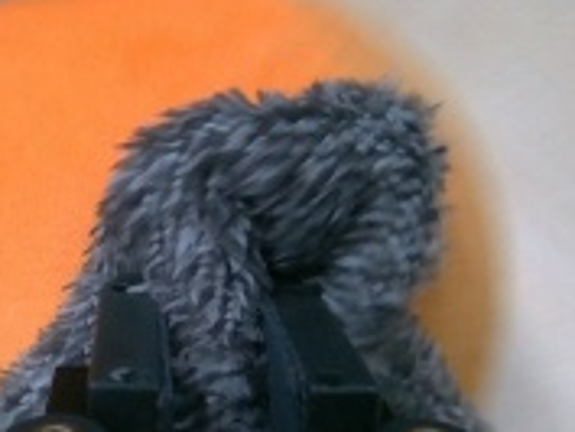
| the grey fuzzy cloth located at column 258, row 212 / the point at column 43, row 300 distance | 4.0 centimetres. |
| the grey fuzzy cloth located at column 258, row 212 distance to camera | 10.6 centimetres. |
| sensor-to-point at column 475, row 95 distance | 25.6 centimetres. |
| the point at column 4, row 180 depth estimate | 12.5 centimetres. |
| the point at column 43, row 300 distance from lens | 11.3 centimetres. |
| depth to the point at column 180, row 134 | 11.0 centimetres. |
